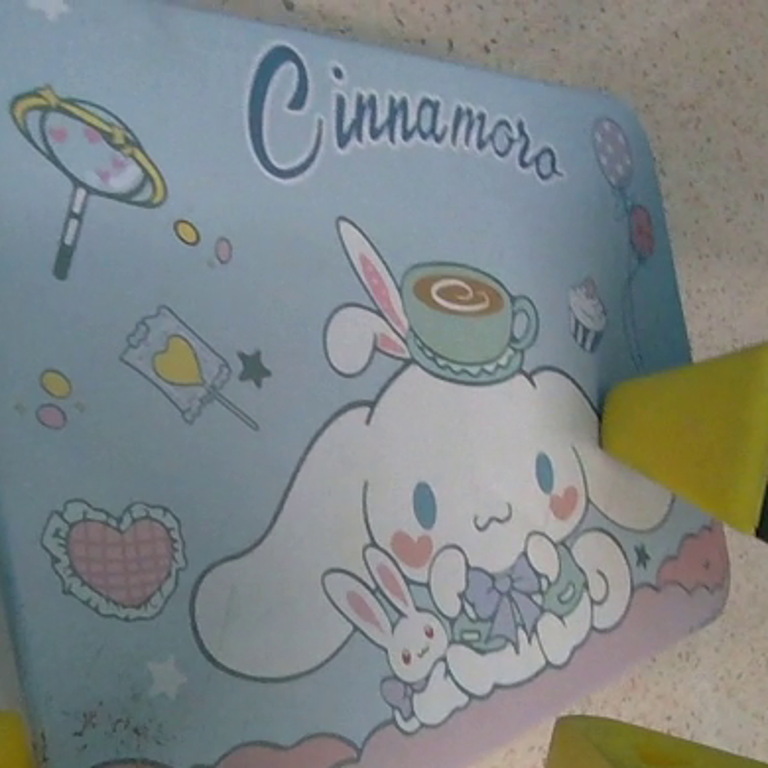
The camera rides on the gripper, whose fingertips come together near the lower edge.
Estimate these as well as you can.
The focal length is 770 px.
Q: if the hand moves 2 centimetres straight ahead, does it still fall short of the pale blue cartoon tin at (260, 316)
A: Yes
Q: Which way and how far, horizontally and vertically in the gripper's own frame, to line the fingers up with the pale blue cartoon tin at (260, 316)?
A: Left 0.4 centimetres, up 4.1 centimetres
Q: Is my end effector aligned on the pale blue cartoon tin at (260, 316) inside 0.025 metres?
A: No
